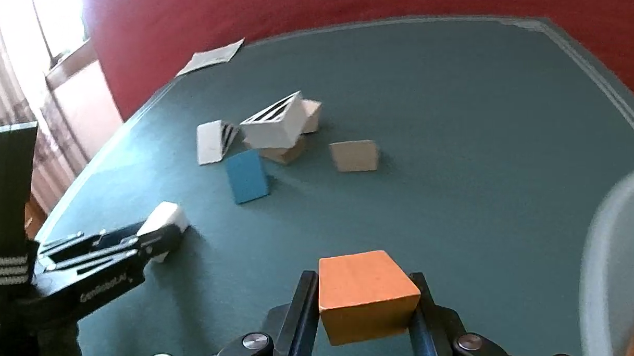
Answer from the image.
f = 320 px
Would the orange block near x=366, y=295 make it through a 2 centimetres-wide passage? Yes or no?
No.
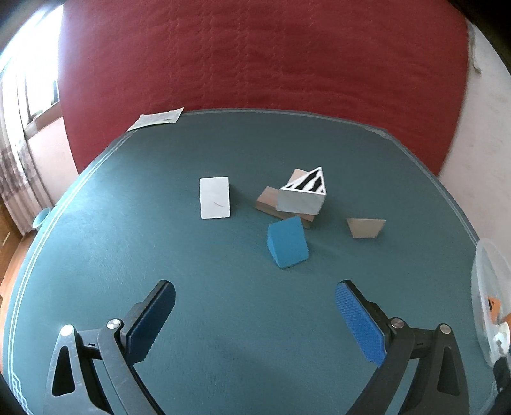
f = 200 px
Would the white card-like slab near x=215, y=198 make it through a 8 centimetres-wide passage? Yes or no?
Yes.
